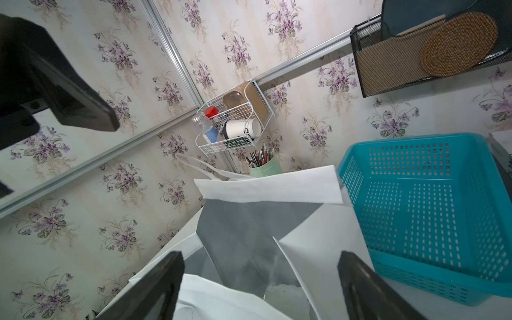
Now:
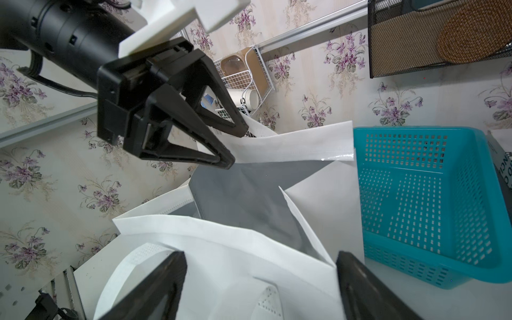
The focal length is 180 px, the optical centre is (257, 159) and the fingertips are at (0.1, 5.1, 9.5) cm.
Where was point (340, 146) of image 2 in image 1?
[326, 189]
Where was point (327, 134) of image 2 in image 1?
[313, 177]
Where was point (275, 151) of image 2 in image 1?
[269, 192]
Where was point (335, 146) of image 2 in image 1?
[321, 189]
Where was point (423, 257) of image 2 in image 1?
[440, 274]
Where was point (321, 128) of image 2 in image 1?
[307, 171]
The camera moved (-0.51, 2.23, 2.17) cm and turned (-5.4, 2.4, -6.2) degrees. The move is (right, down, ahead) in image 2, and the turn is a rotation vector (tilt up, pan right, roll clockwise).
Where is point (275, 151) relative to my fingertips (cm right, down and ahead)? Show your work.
Match in image 1: (269, 192)
Lens distortion: small, but non-square pixels can throw off triangulation
Depth by eye ≈ 18.7 cm
Right of the camera = (x − centre x) × depth ÷ focal length = (275 − 257) × 18.7 ÷ 180 = 1.9 cm
Down from the camera = (y − centre y) × depth ÷ focal length = (151 − 159) × 18.7 ÷ 180 = -0.8 cm
From the fingertips = (right, down, depth) − fingertips = (1.9, -0.8, 18.7) − (0.1, 5.1, 9.5) = (1.8, -5.9, 9.2) cm
Between the fingers? no
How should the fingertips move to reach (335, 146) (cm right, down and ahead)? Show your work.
Match in image 1: (321, 189)
Lens distortion: small, but non-square pixels can throw off triangulation
Depth by eye ≈ 15.5 cm
Right of the camera = (x − centre x) × depth ÷ focal length = (335 − 257) × 15.5 ÷ 180 = 6.7 cm
Down from the camera = (y − centre y) × depth ÷ focal length = (146 − 159) × 15.5 ÷ 180 = -1.1 cm
From the fingertips = (right, down, depth) − fingertips = (6.7, -1.1, 15.5) − (0.1, 5.1, 9.5) = (6.6, -6.2, 6.0) cm
Between the fingers? no
